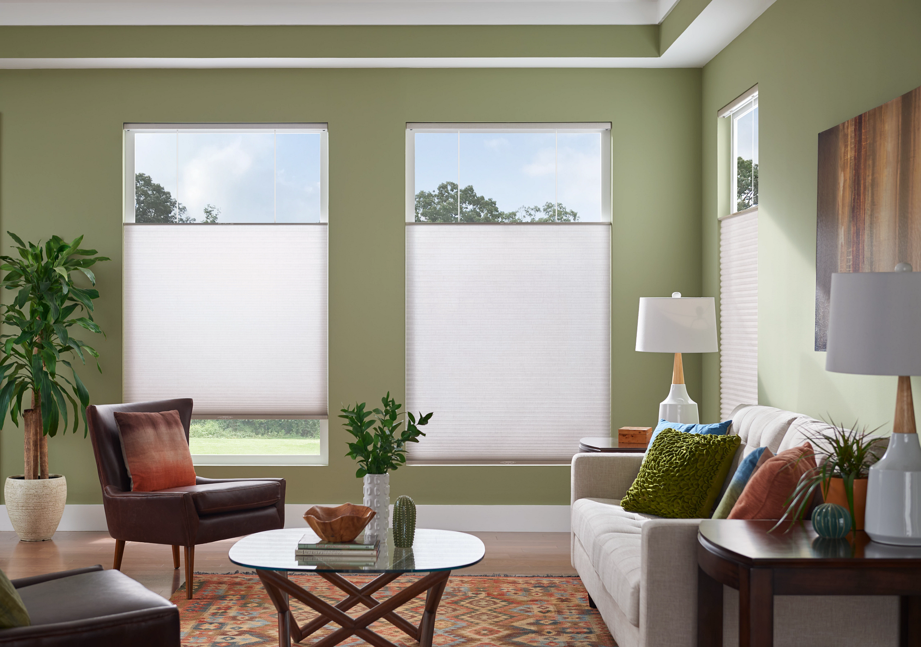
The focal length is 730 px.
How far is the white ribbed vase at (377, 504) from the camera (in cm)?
299.8
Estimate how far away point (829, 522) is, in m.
2.182
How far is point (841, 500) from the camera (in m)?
2.240
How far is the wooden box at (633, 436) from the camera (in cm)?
430.9
